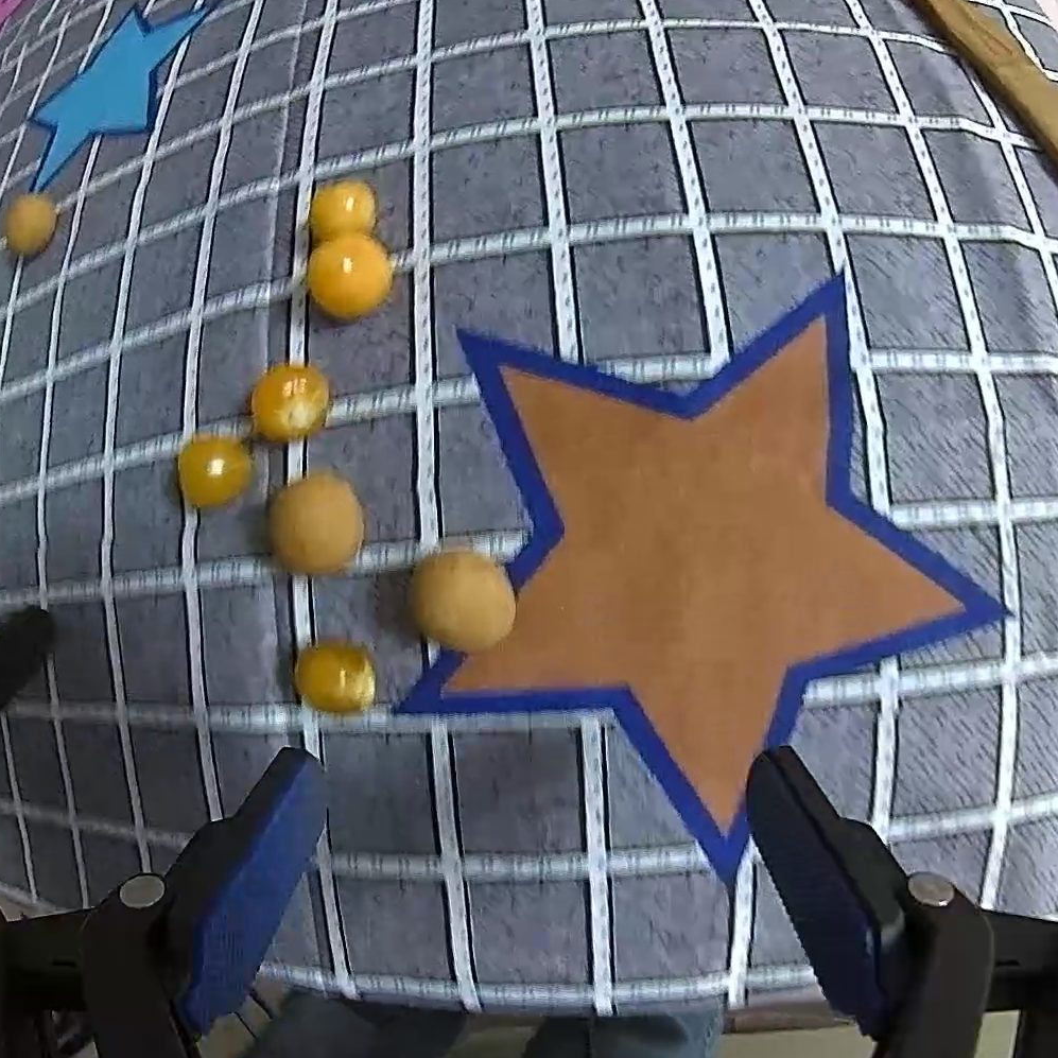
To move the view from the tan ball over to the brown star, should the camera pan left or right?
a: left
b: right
b: right
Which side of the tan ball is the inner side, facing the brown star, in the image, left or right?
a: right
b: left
a: right
